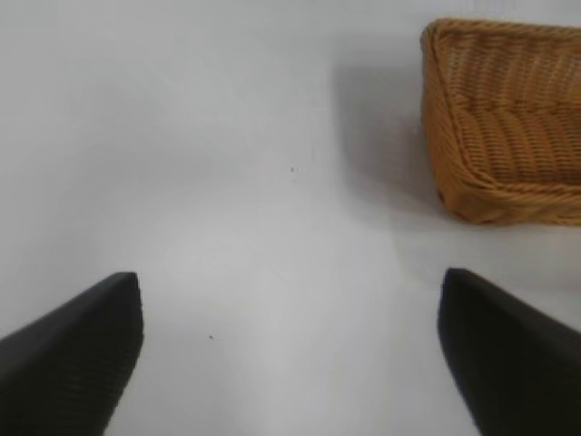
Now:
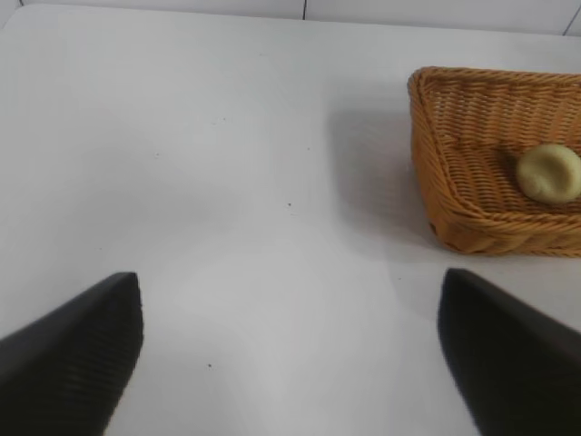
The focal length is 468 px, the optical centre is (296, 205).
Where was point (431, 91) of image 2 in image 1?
[445, 46]
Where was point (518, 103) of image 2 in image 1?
[538, 60]
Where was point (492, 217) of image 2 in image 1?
[505, 188]
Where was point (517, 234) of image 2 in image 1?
[530, 206]
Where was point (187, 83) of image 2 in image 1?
[183, 32]
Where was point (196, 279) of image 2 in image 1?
[193, 246]
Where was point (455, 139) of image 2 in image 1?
[467, 99]
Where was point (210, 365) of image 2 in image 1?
[211, 336]
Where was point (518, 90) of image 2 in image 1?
[539, 46]
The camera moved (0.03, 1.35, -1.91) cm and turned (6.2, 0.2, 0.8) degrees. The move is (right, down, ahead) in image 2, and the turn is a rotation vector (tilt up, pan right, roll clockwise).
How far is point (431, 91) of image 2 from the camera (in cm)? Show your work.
Same point in image 1: (445, 46)
Lens distortion: small
Corrected for the turn = (445, 46) rotated by (-6.2, -0.2, -0.8) degrees = (437, 99)
Shift in y = 99 − 91 = 8 px, too small to triangulate
Depth by eye ≈ 48.6 cm
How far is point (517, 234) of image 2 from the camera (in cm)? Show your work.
Same point in image 1: (530, 206)
Lens distortion: small
Corrected for the turn = (530, 206) rotated by (-6.2, -0.2, -0.8) degrees = (530, 254)
Shift in y = 254 − 234 = 20 px
Pixels from centre = 254 − 205 = 49 px
Depth = (focal length × move down − pixels from centre × move ahead) / shift = (468 × 1.35 − 49 × (-1.91)) / 20 = (631.8 − (-93.59)) / 20 = 725.39 / 20 = 36.3 cm
